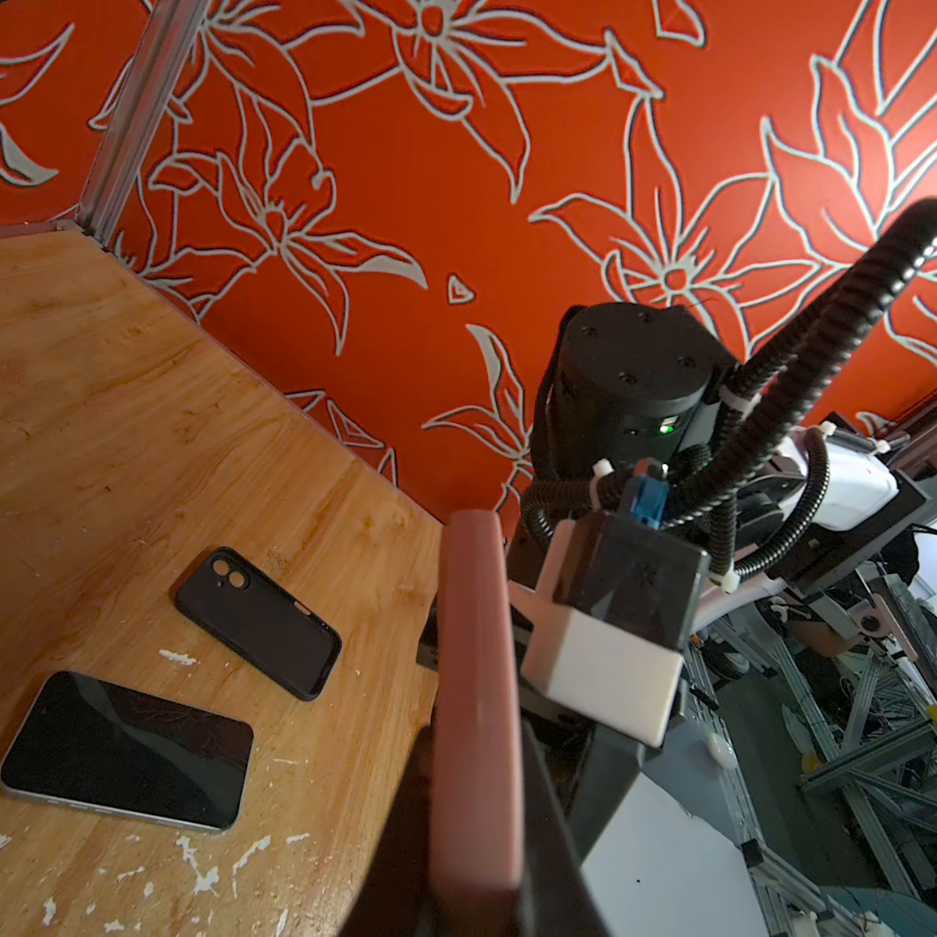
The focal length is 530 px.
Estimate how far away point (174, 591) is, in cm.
45.5
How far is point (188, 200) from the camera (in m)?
0.72
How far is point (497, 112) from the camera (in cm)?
62.9
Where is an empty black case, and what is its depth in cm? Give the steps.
Location: (259, 621)
Opposite edges: (192, 570), (330, 673)
Size in pixels = √((330 − 192)² + (673 − 570)²) = 172 px
Real size ≈ 15.6 cm
Distance from the camera = focal length × real size ÷ size in pixels = 530 × 15.6 ÷ 172 = 48.1 cm
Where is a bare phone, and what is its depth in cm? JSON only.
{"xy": [126, 751], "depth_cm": 35.3}
